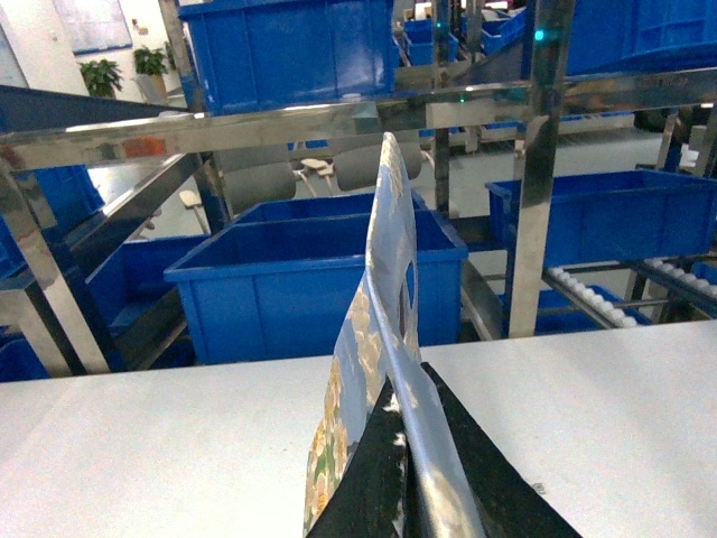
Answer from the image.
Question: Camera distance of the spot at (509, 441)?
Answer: about 50.4 cm

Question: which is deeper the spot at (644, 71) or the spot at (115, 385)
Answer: the spot at (115, 385)

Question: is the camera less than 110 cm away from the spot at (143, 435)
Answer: yes

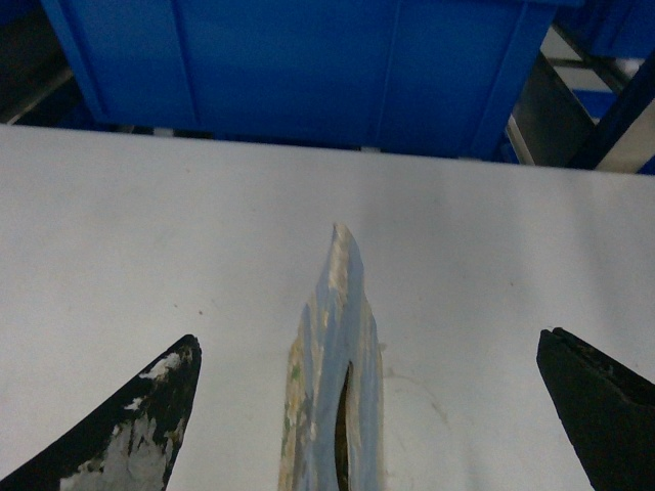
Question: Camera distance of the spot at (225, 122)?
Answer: about 41.4 cm

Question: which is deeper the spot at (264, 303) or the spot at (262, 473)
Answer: the spot at (264, 303)

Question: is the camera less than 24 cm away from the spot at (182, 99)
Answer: no

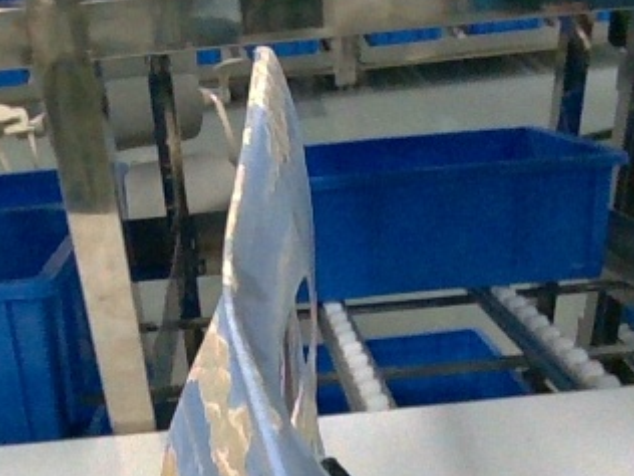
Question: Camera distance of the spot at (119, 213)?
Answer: about 58.0 cm

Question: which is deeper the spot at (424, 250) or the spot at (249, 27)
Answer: the spot at (424, 250)

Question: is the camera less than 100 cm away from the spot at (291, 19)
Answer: yes

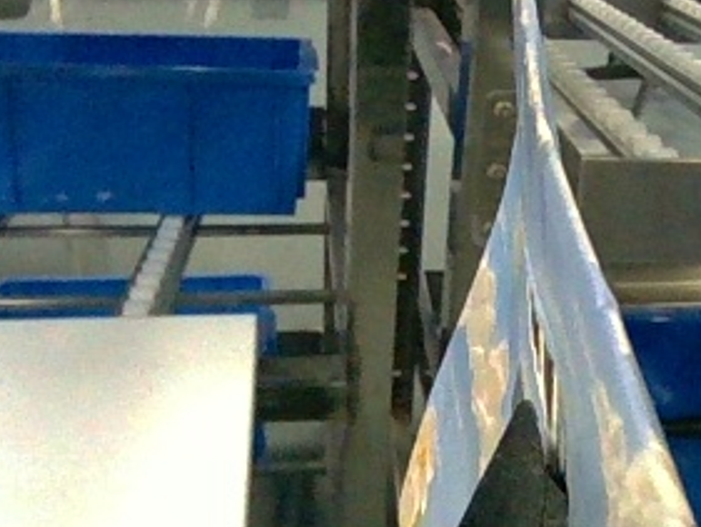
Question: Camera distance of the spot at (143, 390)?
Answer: about 68.1 cm

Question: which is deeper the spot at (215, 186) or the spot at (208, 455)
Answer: the spot at (215, 186)

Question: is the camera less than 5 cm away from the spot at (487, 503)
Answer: no

